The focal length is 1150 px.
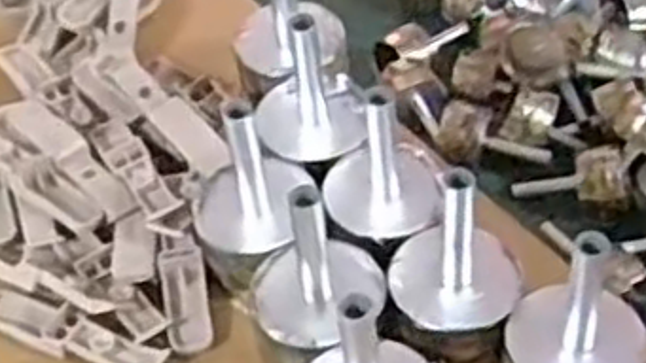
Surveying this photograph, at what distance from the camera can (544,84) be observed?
116.7 centimetres

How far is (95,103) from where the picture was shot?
0.664m

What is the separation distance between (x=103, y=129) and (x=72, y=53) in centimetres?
6.8

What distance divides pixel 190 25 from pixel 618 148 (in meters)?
0.494

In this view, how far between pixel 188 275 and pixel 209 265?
1.1cm

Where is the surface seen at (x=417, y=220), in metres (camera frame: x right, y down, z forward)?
(0.047, 0.019, 0.575)

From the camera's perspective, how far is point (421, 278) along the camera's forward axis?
21.18 inches

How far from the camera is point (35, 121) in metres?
0.648

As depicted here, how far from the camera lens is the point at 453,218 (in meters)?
0.498

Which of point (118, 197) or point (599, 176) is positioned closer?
point (118, 197)

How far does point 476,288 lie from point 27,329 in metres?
0.219

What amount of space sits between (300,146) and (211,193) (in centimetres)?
6.0

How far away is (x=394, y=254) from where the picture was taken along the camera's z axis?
54.2cm

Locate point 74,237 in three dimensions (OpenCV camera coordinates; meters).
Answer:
(-0.128, 0.029, 0.608)

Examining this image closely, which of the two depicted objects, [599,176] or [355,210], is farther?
[599,176]

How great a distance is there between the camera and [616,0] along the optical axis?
4.096 feet

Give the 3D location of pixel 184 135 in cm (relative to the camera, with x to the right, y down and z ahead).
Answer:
(-7.2, -2.4, 61.1)

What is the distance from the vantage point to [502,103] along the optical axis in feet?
3.816

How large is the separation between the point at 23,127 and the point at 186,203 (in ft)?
0.390
